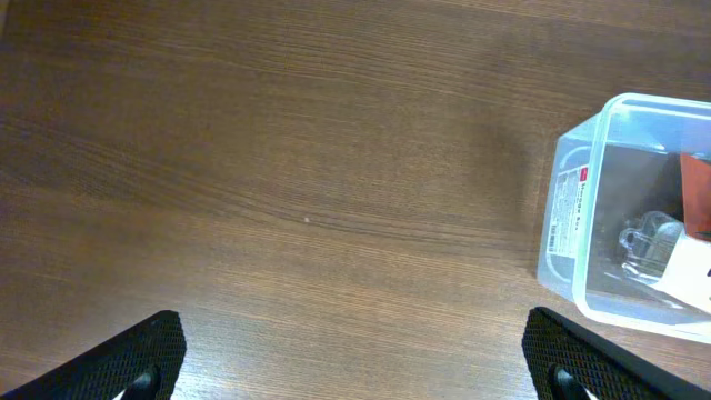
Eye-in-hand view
Sideways move to line up with the container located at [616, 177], please. Round it. -> 28 cm right
Compute the lateral displacement of the white label located at [571, 181] from the center of the fingertips. Round it. -> 19 cm right
